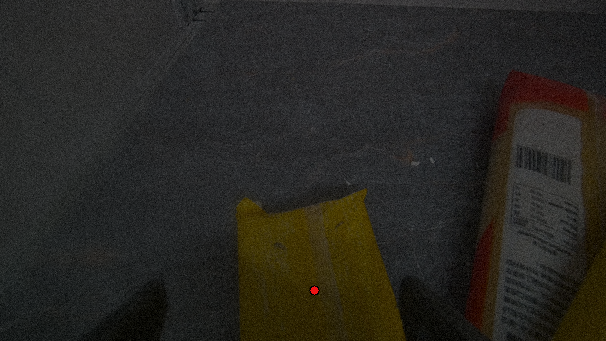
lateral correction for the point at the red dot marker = Right
